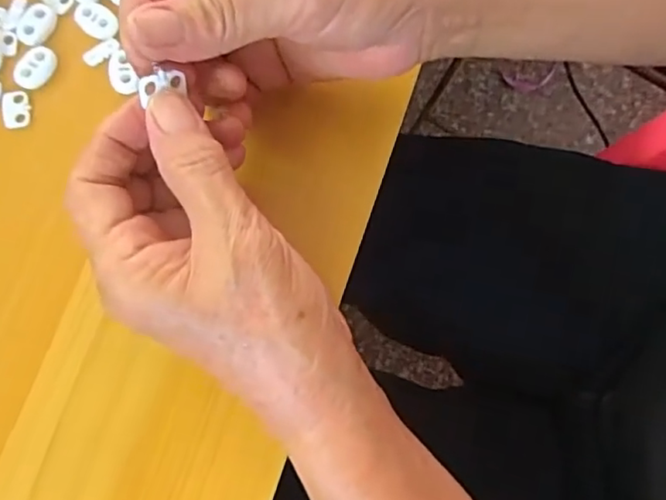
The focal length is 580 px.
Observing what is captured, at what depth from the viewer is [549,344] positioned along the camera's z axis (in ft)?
1.320

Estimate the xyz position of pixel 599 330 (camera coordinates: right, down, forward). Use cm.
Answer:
(17.6, 5.4, 39.5)

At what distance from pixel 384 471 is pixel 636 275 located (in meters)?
0.269

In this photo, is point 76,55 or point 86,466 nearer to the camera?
point 86,466

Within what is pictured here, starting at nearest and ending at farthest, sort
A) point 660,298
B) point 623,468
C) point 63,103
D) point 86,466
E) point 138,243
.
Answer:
1. point 138,243
2. point 86,466
3. point 63,103
4. point 623,468
5. point 660,298

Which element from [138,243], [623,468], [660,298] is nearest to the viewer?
[138,243]

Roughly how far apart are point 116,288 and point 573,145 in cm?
56.4

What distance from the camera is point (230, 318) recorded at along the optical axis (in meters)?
0.190

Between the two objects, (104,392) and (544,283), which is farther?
(544,283)

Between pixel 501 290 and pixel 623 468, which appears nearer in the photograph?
pixel 623 468

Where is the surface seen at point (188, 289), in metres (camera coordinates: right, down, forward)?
(-0.048, 0.013, 0.189)

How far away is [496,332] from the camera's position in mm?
413

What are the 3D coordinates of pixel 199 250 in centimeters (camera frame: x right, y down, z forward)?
(-4.4, 0.0, 19.0)

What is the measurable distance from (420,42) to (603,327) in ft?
0.817

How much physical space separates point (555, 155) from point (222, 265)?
35.8 centimetres

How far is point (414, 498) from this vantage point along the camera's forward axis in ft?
0.689

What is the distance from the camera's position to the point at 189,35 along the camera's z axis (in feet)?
0.660

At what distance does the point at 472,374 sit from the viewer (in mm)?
407

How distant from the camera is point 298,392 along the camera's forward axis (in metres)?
0.196

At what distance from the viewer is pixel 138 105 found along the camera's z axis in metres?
0.204

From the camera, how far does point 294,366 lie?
0.194 meters

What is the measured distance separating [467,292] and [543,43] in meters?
0.197

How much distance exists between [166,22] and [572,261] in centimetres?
31.9
